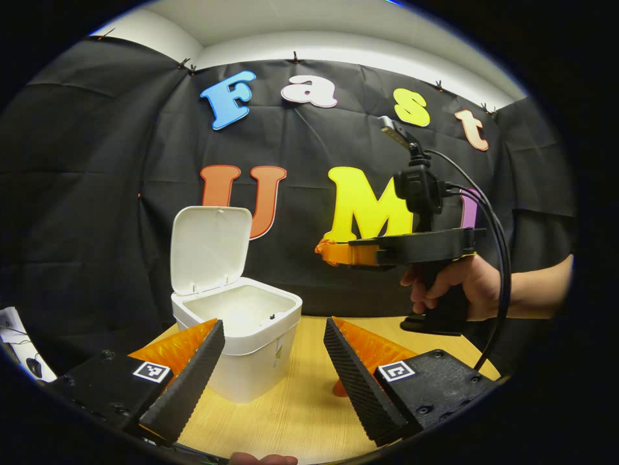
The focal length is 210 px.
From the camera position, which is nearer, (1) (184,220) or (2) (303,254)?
(1) (184,220)

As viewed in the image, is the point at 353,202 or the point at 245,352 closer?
the point at 245,352

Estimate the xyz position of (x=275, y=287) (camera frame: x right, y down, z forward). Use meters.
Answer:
(-0.112, 0.212, 0.675)

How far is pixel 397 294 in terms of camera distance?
2.274 ft

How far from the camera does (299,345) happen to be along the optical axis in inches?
21.61

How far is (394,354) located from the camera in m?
0.087

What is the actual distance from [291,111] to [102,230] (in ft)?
2.807

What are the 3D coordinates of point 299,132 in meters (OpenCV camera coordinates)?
(-0.024, -0.406, 0.662)

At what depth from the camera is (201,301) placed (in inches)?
13.01

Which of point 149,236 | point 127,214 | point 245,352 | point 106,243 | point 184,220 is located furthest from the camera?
point 149,236

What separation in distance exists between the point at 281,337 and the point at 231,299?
16.9 cm

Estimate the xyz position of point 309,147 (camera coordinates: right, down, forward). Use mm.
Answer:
(7, -333, 661)

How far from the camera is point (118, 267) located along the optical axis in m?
0.502

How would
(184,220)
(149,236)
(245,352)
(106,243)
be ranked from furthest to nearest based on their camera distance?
1. (149,236)
2. (106,243)
3. (184,220)
4. (245,352)

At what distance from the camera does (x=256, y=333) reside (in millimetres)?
237

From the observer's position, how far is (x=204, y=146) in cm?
64.8

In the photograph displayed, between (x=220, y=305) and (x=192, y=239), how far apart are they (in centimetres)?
18.0

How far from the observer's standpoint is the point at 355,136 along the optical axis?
2.180ft

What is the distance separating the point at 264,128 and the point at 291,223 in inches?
16.33

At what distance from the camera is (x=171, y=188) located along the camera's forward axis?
2.032 feet

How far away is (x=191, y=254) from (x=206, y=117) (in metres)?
0.699

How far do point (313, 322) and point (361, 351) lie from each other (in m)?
0.675

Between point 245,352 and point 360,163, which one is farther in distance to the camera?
point 360,163
